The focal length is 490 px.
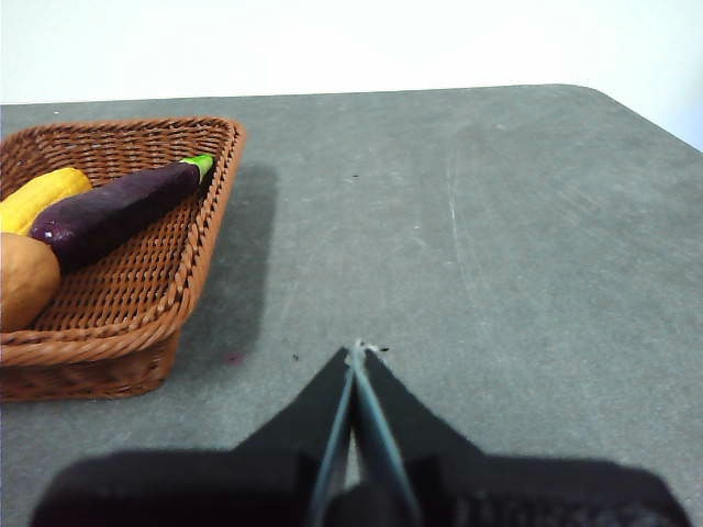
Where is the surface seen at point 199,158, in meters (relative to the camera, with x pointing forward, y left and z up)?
(0.427, 0.138, 0.089)

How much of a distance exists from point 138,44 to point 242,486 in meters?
0.731

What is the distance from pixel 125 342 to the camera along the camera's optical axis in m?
0.215

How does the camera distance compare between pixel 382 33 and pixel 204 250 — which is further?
pixel 382 33

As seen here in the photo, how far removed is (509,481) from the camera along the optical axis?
5.5 centimetres

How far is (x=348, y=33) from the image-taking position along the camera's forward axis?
2.202ft

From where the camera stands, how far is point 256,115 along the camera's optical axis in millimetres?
633

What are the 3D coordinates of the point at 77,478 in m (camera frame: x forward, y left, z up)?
(0.054, 0.031, -0.023)

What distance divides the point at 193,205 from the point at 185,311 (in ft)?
0.657

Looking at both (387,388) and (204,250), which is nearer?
(387,388)

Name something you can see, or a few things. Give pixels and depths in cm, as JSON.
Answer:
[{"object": "basket", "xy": [166, 298], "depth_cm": 23.4}, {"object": "yellow-orange vegetable", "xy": [38, 198], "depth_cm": 34.4}, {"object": "tan-brown potato", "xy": [22, 280], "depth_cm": 26.0}, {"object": "dark-purple eggplant", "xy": [115, 214], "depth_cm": 33.7}]

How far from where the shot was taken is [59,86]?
26.45 inches

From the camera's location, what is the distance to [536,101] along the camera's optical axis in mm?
672

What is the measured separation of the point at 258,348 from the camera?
29.7 cm

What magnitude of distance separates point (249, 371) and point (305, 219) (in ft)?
0.560

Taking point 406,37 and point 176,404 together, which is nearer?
point 176,404

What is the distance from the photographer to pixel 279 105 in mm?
662

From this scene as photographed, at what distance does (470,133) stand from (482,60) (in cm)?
19.4
